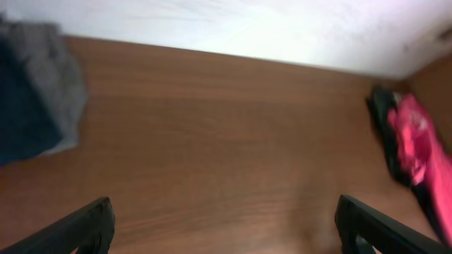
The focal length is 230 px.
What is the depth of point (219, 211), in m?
0.429
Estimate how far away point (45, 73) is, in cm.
39.7
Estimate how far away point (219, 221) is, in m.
0.421
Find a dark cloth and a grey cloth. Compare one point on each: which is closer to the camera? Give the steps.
Dark cloth: at (30, 135), depth ≈ 32.7 cm
Grey cloth: at (46, 58), depth ≈ 40.9 cm
Comparison: 32.7 < 40.9
Closer to the camera: dark cloth
